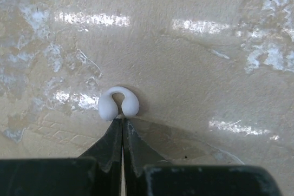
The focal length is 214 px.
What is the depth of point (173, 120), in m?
0.142
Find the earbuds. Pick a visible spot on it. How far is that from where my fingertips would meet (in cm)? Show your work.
Where the fingertips would meet: pixel (123, 123), depth ≈ 14.9 cm
Earbuds: pixel (108, 107), depth ≈ 14.7 cm
Forward = object depth - fingertip depth = 14.7 - 14.9 = -0.2 cm
Right of the fingertips ≈ -1.0 cm
Down from the fingertips ≈ -1.1 cm
Total distance = sqrt(forward^2 + right^2 + down^2) = sqrt((-0.2)^2 + (-1.0)^2 + (-1.1)^2) = 1.5 cm
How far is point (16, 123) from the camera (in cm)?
18.3
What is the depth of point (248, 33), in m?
0.119
